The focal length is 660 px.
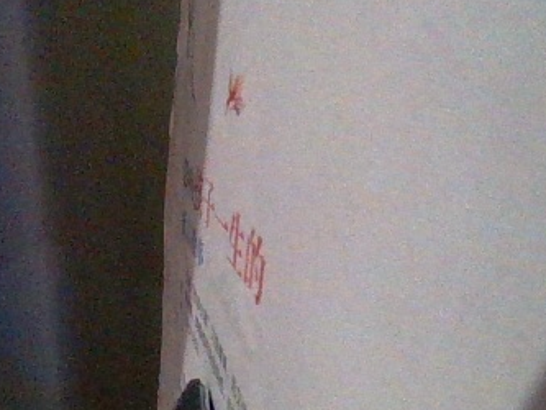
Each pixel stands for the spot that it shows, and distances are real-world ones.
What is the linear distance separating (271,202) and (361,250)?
0.76 inches

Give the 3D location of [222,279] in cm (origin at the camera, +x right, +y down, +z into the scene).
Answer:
(-0.8, 1.1, 9.6)

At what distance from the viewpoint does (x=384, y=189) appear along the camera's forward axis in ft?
0.208

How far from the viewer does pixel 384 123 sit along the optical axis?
0.064 metres

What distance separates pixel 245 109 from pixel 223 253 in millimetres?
21

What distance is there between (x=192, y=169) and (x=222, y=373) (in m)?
0.039

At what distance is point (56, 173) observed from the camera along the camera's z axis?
0.378 metres

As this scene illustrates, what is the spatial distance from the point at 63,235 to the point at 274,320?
0.331 metres

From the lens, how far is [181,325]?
0.382 ft

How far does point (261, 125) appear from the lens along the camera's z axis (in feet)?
0.286

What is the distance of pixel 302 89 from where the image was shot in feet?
0.253

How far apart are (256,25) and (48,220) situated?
0.321 metres

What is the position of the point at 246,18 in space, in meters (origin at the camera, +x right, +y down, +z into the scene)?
(-0.004, -0.026, 0.094)

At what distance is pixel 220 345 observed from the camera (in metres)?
0.095

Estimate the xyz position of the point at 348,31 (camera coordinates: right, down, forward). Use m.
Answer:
(0.007, -0.017, 0.069)

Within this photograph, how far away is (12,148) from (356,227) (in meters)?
0.345

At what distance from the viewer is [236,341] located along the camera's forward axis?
89mm

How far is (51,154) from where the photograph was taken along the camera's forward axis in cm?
37.5
